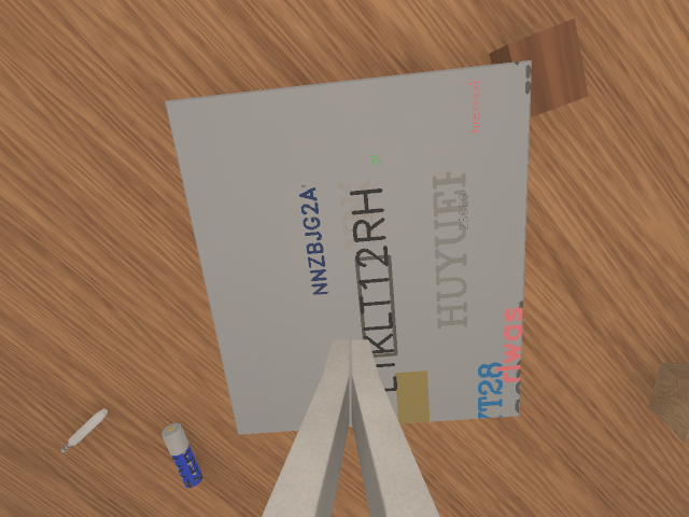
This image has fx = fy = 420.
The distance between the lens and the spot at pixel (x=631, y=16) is 23.0 cm.
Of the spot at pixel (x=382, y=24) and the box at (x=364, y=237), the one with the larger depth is the spot at pixel (x=382, y=24).
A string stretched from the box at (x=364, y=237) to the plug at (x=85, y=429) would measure 27.2 cm.
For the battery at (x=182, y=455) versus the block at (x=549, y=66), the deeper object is the battery.
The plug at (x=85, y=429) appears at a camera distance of 31.8 cm.
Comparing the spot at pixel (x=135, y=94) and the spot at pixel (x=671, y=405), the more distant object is the spot at pixel (x=671, y=405).
